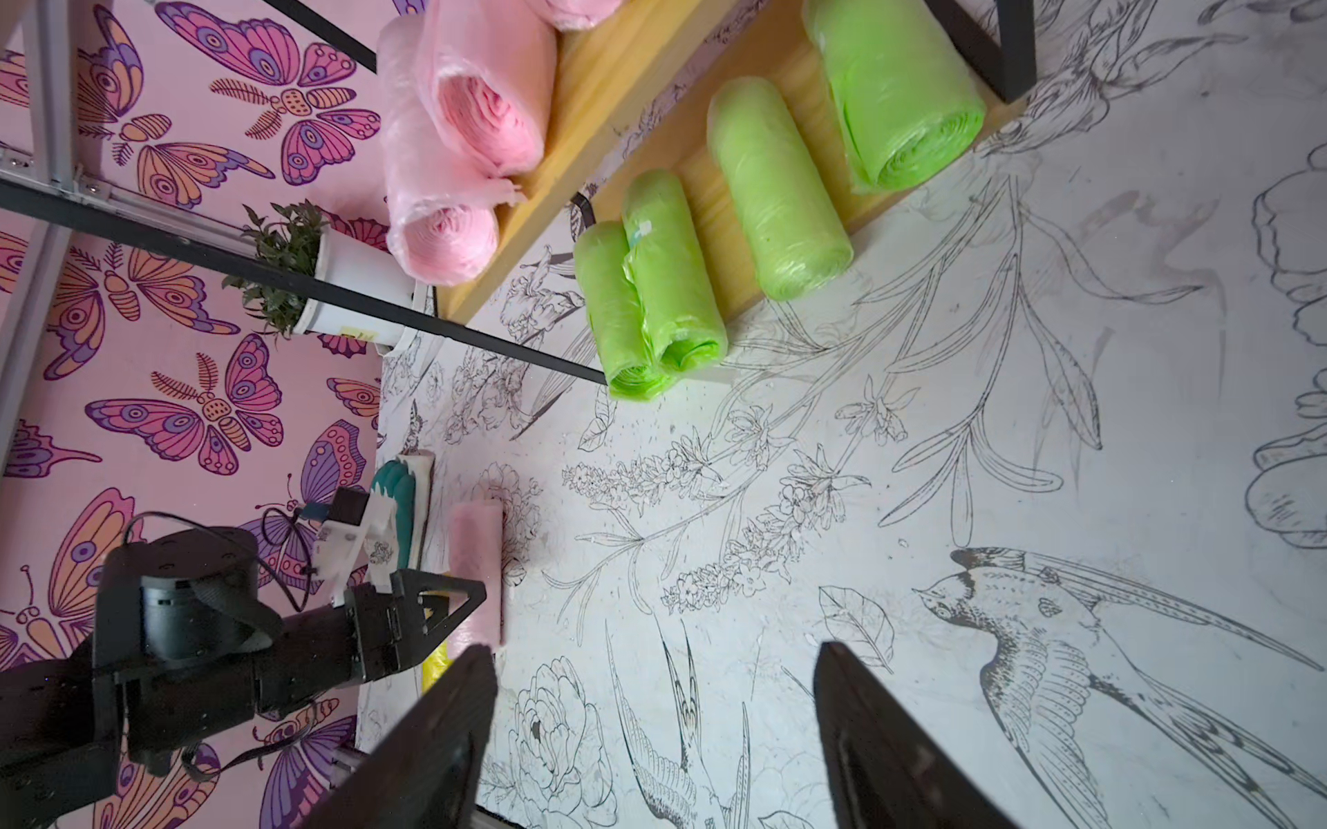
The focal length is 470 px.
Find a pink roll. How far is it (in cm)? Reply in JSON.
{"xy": [486, 61], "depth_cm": 17.0}
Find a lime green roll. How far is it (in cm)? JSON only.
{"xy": [909, 108], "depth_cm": 23.2}
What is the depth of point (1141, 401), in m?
0.20
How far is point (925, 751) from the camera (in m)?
0.07
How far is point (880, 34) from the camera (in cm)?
24.6
